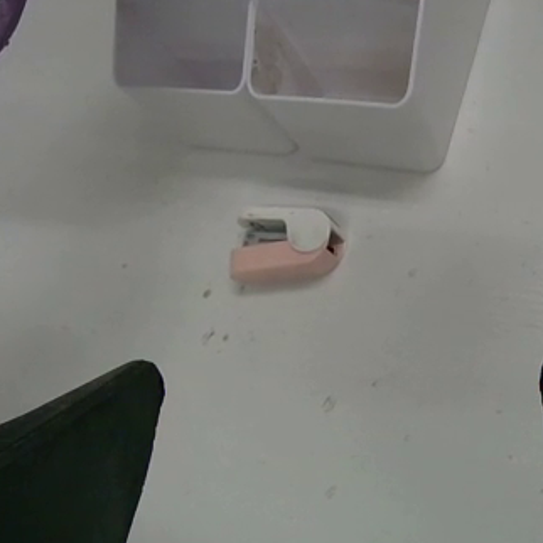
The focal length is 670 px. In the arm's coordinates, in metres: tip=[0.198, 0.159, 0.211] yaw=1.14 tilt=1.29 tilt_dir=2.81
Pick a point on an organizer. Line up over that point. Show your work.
Organizer: at (344, 78)
Going straight down, the gripper lands at: (498, 473)
Error right in the picture ≈ -0.066 m
Error up in the picture ≈ 0.225 m
Picture right, in the arm's axes = (cos(yaw), sin(yaw)) = (cos(1.14), sin(1.14)) = (0.418, 0.909)
Picture up, in the arm's axes = (-sin(yaw), cos(yaw)) = (-0.909, 0.418)
Move = error right * picture right + error up * picture up = -0.066 * (0.418, 0.909) + 0.225 * (-0.909, 0.418) = (-0.232, 0.034) m
Goal = tip + move = (0.198, 0.159) + (-0.232, 0.034) = (-0.034, 0.193) m
Distance to move = sqrt((-0.232)^2 + 0.034^2) = 0.234 m
Lined up already (within 0.02 m)? 0.234 >= 0.02, so no
